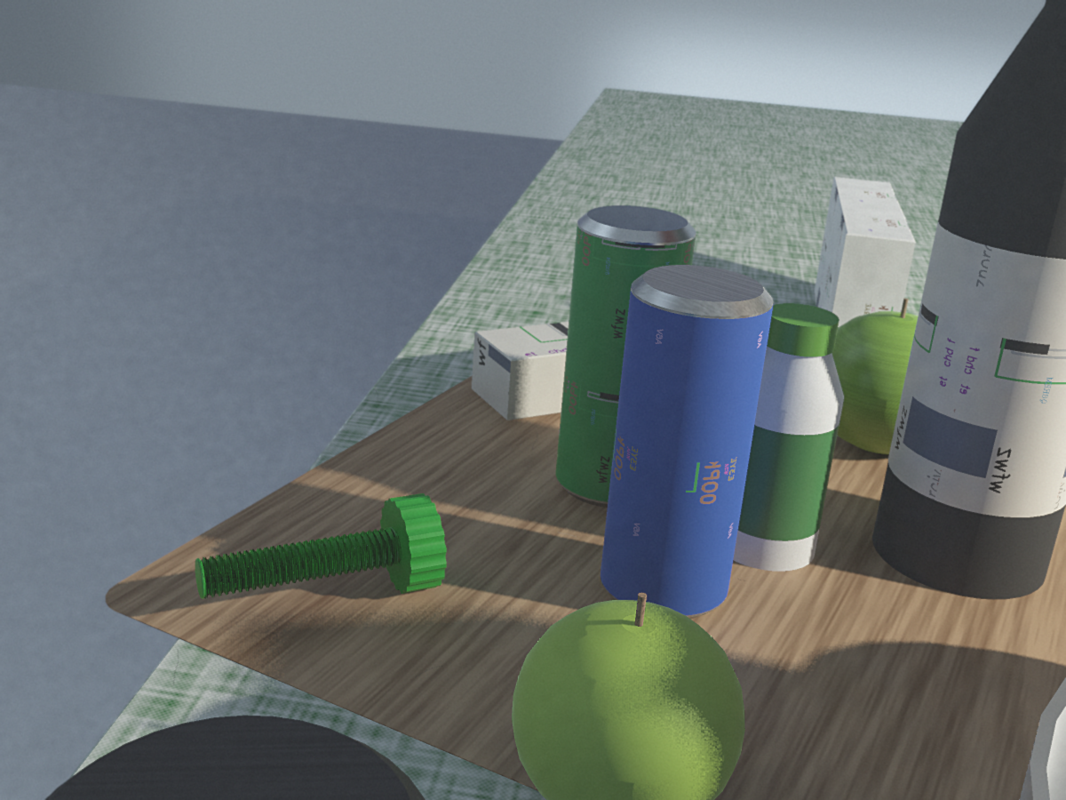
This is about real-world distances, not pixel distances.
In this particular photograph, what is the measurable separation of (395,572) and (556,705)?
0.502 ft

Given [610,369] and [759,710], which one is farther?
[610,369]

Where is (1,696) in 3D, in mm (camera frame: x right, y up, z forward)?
(-635, -354, 1404)

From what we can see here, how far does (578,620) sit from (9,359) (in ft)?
7.440

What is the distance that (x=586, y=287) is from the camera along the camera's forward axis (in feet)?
1.702

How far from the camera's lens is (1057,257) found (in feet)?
1.456

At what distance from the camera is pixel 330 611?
460 millimetres

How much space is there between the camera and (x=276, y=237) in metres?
3.289

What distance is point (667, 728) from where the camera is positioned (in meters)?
0.328

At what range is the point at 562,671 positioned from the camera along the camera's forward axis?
0.340 meters

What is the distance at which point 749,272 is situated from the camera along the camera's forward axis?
3.083 feet

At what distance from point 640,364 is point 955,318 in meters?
0.136

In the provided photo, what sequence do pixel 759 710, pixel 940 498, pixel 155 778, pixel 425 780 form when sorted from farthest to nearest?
pixel 940 498 > pixel 759 710 > pixel 425 780 > pixel 155 778

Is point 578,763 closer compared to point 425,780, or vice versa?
point 578,763

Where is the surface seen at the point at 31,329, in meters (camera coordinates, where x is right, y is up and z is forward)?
(-1.072, 0.151, 2.514)

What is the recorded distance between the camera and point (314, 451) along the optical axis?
2070mm

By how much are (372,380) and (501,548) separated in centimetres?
189.9

